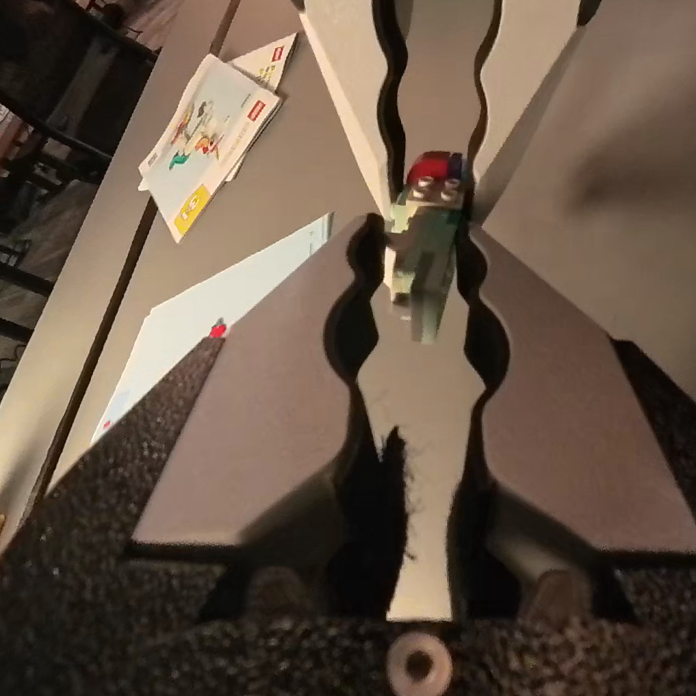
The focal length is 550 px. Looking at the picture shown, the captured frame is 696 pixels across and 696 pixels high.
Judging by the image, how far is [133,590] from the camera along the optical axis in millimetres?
66

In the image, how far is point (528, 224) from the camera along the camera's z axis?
195 millimetres

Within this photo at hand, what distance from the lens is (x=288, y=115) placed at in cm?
36.5

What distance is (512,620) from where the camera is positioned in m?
0.16

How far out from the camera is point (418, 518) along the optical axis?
0.19m

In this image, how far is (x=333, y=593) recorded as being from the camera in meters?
0.20

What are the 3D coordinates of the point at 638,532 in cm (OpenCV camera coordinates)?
(3.5, 2.1, 6.4)

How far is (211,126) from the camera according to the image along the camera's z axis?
440 mm

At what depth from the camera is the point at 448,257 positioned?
0.438 feet

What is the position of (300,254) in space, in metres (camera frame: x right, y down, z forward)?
(-0.022, -0.052, 0.292)

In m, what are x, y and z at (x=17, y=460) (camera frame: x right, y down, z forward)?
(-0.242, 0.077, 0.462)

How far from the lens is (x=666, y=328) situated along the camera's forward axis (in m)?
0.15
